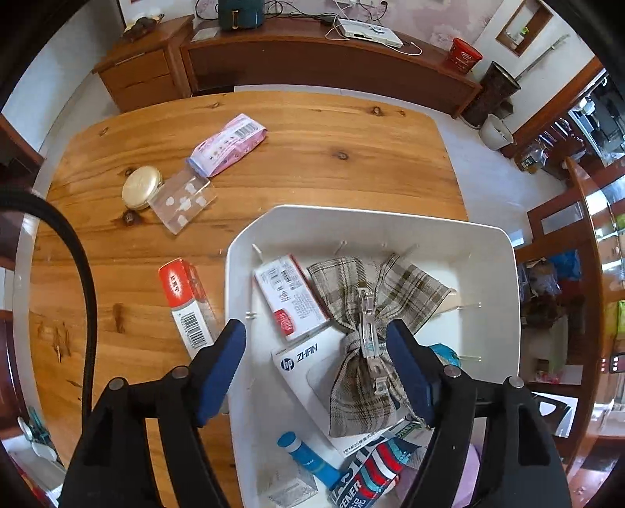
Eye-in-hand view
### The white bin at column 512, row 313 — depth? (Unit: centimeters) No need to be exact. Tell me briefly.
The camera is 17cm from the white bin at column 512, row 313.

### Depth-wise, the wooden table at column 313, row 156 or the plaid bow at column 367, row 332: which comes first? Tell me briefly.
The plaid bow is closer.

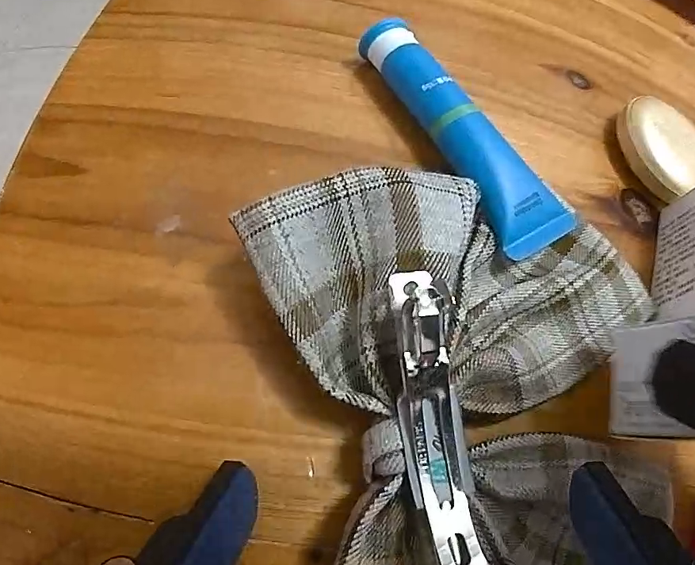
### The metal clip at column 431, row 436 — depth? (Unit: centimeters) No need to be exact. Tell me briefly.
The camera is 10cm from the metal clip at column 431, row 436.

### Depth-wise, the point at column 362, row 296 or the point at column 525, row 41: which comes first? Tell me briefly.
The point at column 362, row 296 is closer.

